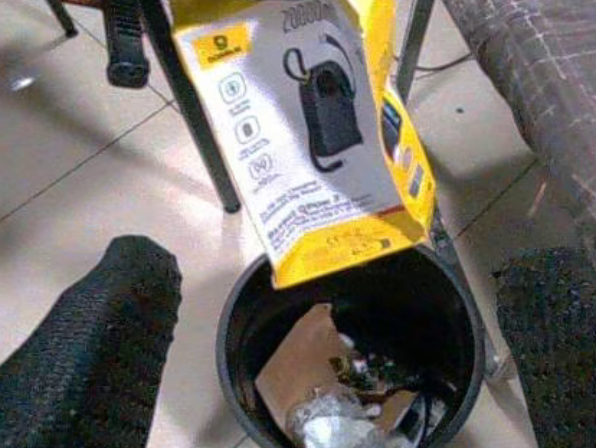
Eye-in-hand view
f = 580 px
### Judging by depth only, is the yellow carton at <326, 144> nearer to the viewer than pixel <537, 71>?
Yes.

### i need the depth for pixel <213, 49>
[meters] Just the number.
0.264

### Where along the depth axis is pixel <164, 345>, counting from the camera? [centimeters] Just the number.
9.8

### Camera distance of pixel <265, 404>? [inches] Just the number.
25.5

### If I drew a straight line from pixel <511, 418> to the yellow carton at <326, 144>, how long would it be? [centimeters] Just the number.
56.3

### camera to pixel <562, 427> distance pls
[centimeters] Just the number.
8.4

